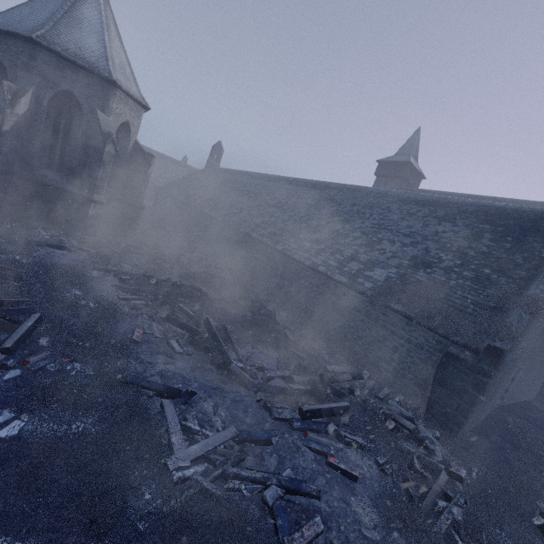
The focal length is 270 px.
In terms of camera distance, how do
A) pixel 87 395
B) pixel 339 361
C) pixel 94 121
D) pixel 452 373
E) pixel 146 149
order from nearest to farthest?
pixel 87 395
pixel 452 373
pixel 339 361
pixel 94 121
pixel 146 149

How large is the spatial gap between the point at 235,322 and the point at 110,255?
7.30 meters

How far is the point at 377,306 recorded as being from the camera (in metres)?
10.5

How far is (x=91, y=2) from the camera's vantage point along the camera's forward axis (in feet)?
40.7

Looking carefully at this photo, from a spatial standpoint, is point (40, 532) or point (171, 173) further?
point (171, 173)

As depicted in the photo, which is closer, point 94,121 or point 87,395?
point 87,395

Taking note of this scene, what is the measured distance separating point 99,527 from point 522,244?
1506cm

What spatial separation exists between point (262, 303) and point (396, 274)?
237 inches

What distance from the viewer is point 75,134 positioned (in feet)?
41.0

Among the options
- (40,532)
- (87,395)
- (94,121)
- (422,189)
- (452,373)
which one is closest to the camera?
(40,532)

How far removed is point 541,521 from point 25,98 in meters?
20.1

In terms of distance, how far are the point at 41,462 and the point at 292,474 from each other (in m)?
3.83

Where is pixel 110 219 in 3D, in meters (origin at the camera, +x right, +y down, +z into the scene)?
(-9.28, -3.00, 15.59)

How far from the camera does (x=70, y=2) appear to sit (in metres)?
11.8

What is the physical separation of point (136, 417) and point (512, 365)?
1226cm

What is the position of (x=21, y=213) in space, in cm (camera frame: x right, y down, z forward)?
(-1122, -261, 1220)

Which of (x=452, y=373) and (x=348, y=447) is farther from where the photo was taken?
(x=452, y=373)

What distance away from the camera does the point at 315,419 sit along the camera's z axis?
686 centimetres

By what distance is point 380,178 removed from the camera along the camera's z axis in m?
32.2

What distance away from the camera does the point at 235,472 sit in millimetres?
4500

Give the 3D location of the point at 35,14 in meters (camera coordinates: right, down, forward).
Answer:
(-9.85, -10.69, 11.31)

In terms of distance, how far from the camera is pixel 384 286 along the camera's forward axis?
10.9m

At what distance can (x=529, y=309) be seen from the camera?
27.3ft
